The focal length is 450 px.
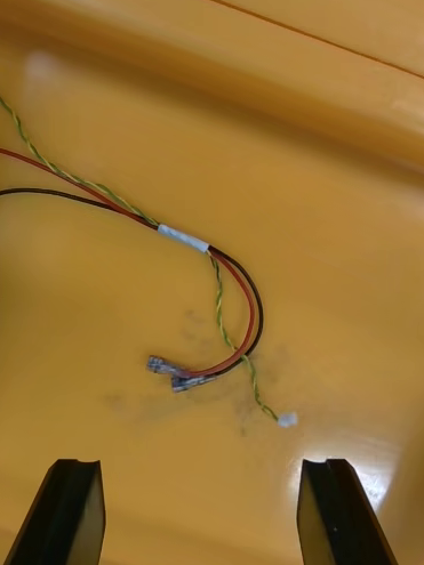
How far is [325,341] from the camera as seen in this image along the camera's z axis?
22.2 cm

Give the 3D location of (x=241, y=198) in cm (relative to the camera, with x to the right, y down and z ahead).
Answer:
(1.3, -3.8, 20.0)

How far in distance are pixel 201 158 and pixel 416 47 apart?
9.6cm

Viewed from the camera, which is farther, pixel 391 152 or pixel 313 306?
pixel 313 306

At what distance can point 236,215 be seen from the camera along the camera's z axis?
0.663 ft

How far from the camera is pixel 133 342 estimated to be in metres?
0.223

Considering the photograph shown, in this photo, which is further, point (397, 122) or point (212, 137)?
point (212, 137)

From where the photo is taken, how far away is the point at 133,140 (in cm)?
19.2

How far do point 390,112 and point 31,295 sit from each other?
0.569ft

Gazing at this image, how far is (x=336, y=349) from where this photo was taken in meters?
0.223

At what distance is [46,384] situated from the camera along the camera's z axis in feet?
0.760

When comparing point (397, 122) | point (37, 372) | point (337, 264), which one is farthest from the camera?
point (37, 372)

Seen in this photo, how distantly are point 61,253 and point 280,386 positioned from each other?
4.92 inches

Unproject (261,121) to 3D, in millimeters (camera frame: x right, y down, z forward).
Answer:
(21, -69, 189)

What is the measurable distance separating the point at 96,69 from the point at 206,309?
0.386 ft

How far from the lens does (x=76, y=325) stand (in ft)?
0.725

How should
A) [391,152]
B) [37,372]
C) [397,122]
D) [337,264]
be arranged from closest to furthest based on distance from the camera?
[397,122]
[391,152]
[337,264]
[37,372]

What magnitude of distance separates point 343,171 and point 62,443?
0.648 ft

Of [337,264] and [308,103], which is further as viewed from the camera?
[337,264]

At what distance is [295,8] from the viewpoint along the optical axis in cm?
11.9

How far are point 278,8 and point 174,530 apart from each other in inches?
10.22

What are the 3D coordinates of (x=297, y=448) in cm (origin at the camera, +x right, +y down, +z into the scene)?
(4.5, 8.6, 24.1)

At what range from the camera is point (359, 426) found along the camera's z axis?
23.7cm
